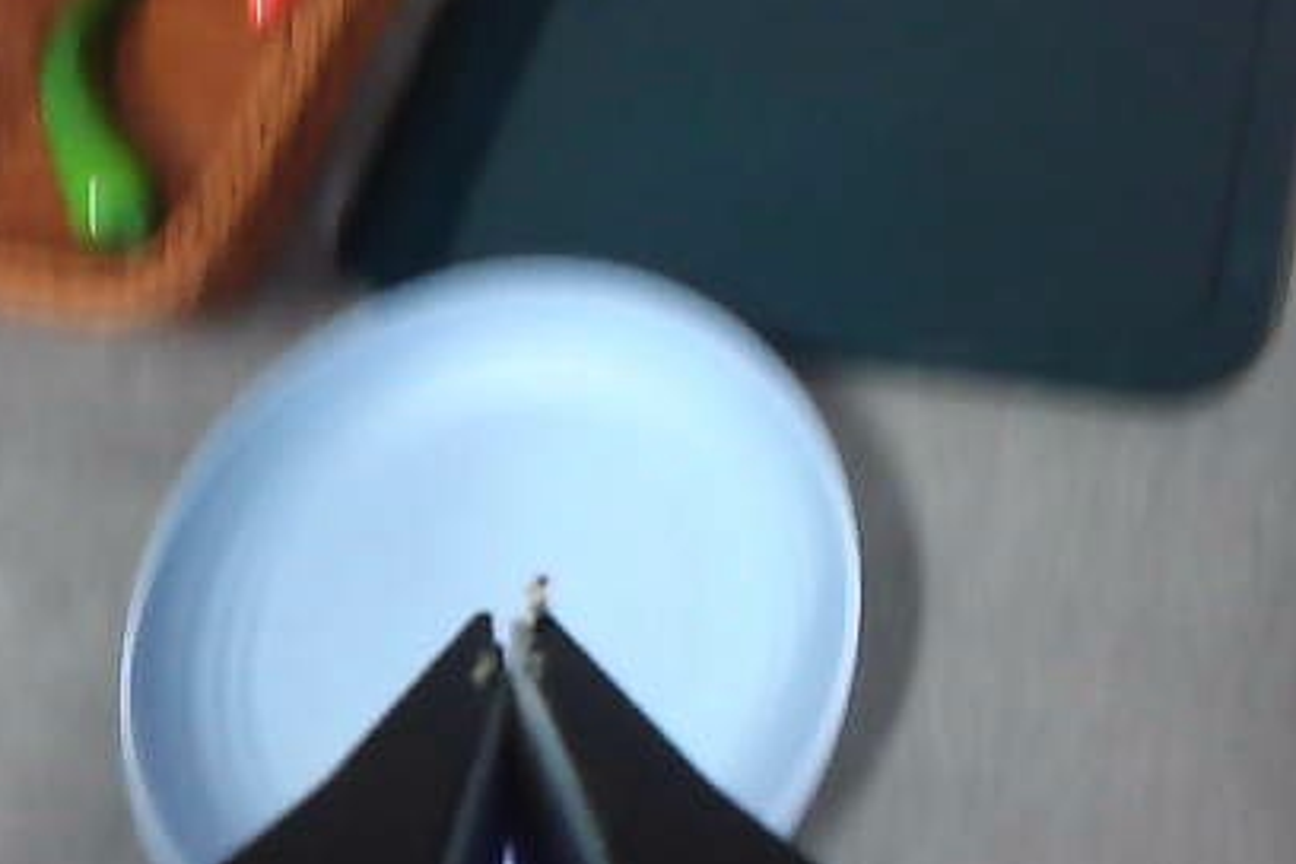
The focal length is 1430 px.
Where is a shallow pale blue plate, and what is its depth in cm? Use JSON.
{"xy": [503, 424], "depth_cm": 41.3}
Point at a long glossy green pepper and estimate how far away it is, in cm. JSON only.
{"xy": [100, 173], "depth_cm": 47.8}
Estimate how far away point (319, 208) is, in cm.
47.8
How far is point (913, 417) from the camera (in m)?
0.367
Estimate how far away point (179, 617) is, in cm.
40.7
